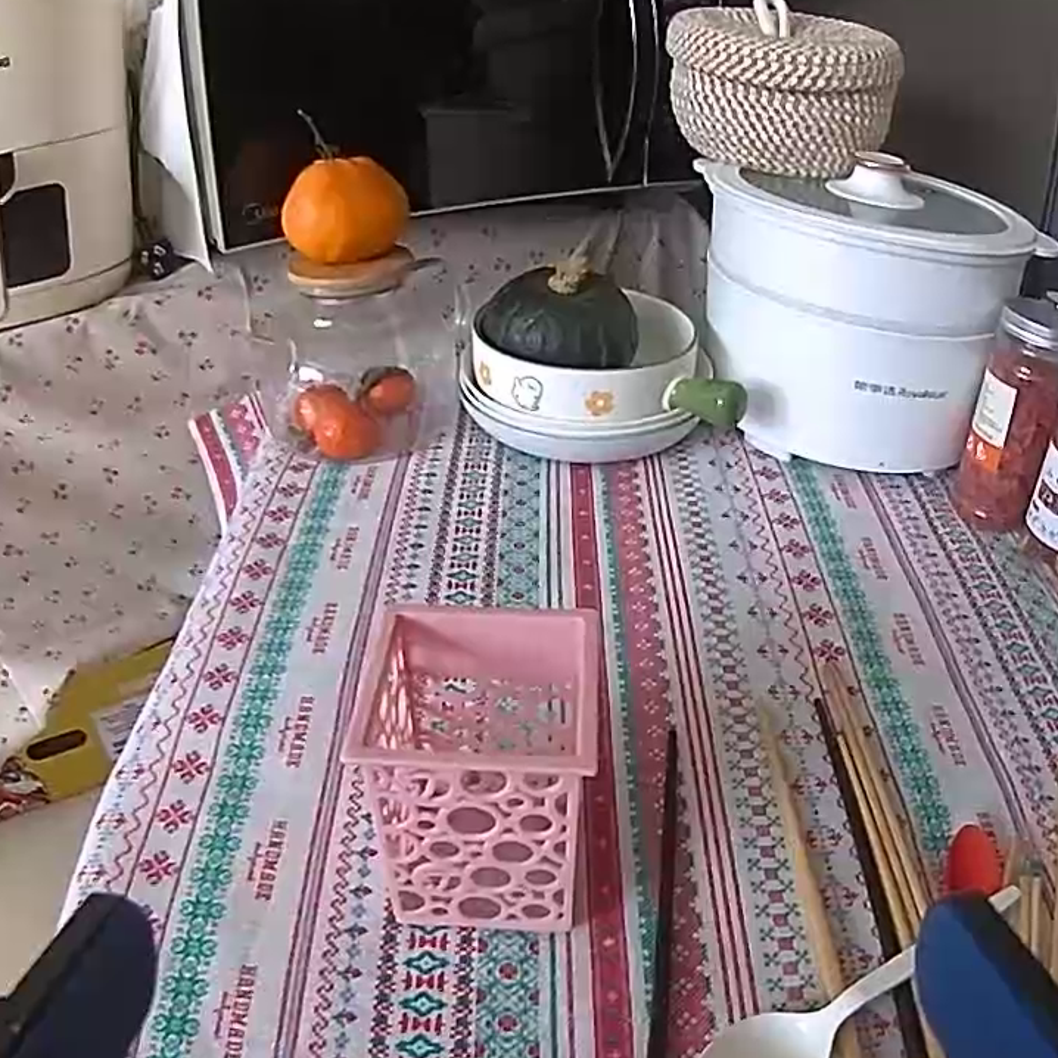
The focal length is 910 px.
The dark squash seen at (568, 313) is roughly 0.10 meters across.
The longest side of the pink perforated basket is approximately 0.12 meters.
Of the pink perforated basket and the dark chopstick seen at (665, 878), the lower depth value goes to the pink perforated basket.
From where the picture was taken, the microwave is about 0.58 meters away.
The segment joining the microwave seen at (485, 53) and the pink perforated basket seen at (478, 820) has a length of 0.58 meters.
